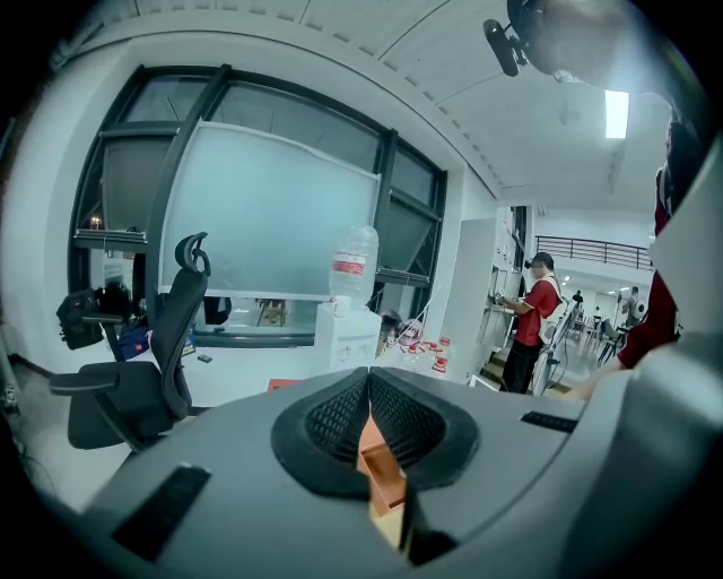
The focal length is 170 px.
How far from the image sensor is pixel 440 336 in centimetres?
182.7

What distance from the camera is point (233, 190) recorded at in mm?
900

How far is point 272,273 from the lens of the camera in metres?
1.17

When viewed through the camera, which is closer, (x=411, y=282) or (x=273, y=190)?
(x=273, y=190)

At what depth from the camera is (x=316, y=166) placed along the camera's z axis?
1.16 meters

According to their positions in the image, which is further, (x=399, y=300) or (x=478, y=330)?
(x=399, y=300)

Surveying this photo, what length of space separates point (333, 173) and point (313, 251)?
67.8cm

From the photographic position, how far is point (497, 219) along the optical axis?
1386mm

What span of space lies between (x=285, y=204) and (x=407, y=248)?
1.40 metres

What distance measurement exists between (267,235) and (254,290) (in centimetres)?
40.2

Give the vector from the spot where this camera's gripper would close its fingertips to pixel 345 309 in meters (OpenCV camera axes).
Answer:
(-0.096, 0.050, 0.716)

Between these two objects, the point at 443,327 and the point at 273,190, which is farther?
the point at 443,327

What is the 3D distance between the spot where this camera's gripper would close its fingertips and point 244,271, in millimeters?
1281

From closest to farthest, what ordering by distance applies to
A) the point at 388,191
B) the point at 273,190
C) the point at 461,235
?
the point at 273,190, the point at 388,191, the point at 461,235

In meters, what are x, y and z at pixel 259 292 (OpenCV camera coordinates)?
(-0.760, 0.030, 1.137)

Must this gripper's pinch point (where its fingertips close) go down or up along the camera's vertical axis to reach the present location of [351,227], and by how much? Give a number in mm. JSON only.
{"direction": "up", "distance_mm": 363}

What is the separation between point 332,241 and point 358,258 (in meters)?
0.61

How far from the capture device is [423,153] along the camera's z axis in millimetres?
1607

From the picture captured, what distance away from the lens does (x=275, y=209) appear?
3.563 ft

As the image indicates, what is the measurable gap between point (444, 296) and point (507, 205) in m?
2.15

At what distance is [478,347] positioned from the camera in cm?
164.3

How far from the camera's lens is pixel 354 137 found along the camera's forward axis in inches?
51.69

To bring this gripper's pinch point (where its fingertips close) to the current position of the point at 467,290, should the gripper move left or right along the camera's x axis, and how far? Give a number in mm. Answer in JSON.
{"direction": "right", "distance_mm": 1076}

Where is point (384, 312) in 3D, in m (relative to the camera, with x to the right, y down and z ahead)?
(0.267, 0.306, 2.100)

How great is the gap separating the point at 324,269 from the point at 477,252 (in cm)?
150.8

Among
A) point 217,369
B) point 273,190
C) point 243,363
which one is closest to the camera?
point 217,369

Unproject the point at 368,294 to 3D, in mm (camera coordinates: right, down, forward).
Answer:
(31, 36, 950)
